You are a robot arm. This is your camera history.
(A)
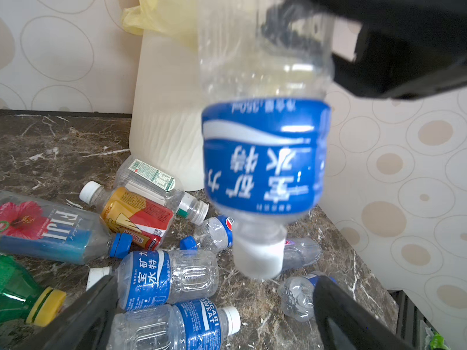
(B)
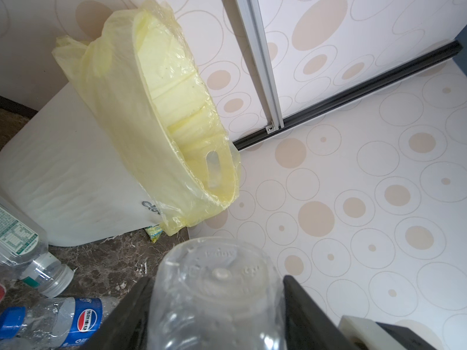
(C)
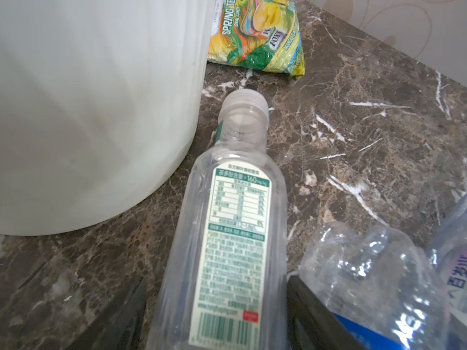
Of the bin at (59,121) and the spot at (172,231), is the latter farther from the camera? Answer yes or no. Yes.
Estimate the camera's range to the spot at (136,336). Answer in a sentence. I'd say 7.3 cm.
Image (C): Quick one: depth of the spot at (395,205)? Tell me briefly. Somewhere near 19.2 cm.
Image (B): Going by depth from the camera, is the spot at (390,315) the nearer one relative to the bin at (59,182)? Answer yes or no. No.
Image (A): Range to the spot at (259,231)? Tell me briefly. Roughly 9.9 cm from the viewpoint.
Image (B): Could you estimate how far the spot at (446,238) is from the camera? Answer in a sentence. The depth is 56.5 cm.
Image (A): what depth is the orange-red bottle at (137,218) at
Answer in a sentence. It's 26.4 cm away.
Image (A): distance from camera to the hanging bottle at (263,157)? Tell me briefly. Looks like 8.2 cm.
